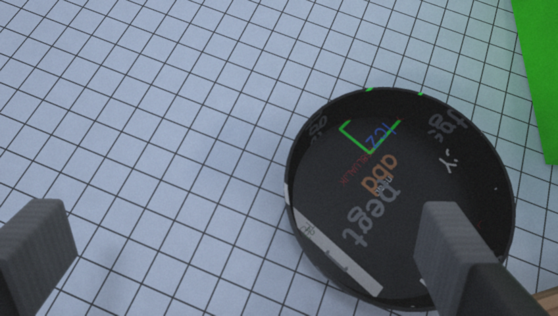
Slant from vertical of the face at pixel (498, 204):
10°
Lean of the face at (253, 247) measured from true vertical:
90°
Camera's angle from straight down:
22°
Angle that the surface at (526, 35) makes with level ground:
90°
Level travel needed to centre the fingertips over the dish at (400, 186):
6 cm
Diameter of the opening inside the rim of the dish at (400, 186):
8 cm
